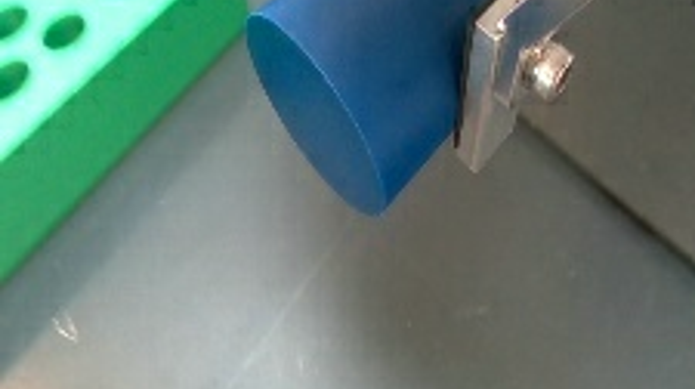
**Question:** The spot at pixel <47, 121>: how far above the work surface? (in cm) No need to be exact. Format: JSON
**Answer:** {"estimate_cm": 5}

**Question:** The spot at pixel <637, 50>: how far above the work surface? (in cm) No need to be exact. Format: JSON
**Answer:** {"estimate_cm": 5}

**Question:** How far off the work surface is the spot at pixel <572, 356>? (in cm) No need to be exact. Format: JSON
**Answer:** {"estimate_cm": 0}

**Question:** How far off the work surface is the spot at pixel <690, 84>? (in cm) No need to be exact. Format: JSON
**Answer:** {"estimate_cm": 5}

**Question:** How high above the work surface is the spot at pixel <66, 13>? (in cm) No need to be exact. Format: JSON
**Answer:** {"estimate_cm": 5}

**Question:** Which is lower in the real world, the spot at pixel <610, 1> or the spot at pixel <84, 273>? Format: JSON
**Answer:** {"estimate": "spot at pixel <84, 273>"}

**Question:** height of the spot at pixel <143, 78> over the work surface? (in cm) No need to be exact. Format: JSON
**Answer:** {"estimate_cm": 3}

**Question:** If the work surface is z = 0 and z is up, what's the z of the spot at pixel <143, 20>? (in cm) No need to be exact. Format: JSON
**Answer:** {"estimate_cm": 5}

